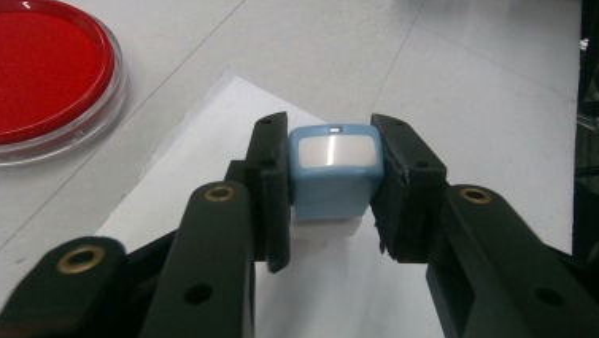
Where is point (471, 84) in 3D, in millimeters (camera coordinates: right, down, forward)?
(97, -47, 193)

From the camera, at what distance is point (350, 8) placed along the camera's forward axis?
20.9 centimetres

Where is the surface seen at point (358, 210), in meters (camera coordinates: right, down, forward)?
(0.018, 0.013, 0.104)

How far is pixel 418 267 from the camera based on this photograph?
0.133m

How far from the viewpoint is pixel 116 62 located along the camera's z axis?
145 millimetres

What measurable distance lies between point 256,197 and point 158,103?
93 mm

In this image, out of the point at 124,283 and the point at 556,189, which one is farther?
the point at 556,189

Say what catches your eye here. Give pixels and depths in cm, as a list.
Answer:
- dish (30, 64): 13.6 cm
- small blue stamp (334, 172): 9.2 cm

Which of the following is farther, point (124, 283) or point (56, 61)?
point (56, 61)

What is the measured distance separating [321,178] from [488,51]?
17.9cm

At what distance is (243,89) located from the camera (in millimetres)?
163

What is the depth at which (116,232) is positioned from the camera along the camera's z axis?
0.121 m

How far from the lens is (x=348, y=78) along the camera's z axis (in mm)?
178

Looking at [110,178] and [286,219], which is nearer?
[286,219]

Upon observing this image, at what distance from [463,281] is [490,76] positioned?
16.6 centimetres

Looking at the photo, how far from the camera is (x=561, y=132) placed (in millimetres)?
186

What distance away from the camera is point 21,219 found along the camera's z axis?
0.118m

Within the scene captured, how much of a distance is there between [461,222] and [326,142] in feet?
0.133
